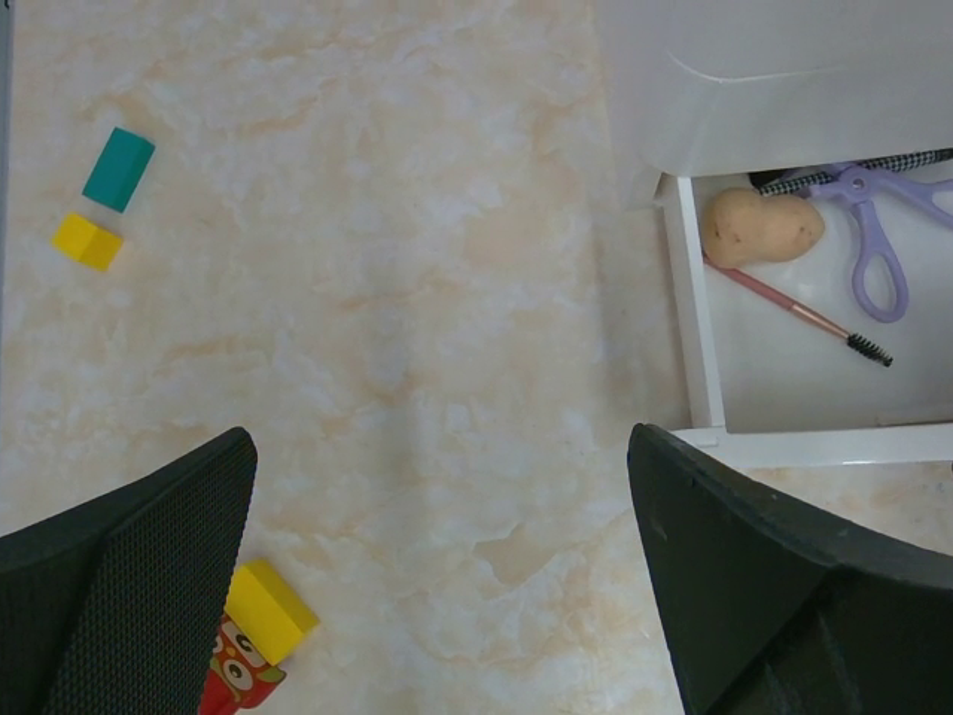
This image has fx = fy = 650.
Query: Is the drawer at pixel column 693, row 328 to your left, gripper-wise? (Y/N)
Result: N.
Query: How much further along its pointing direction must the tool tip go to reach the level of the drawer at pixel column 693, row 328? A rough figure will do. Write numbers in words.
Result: Eleven centimetres.
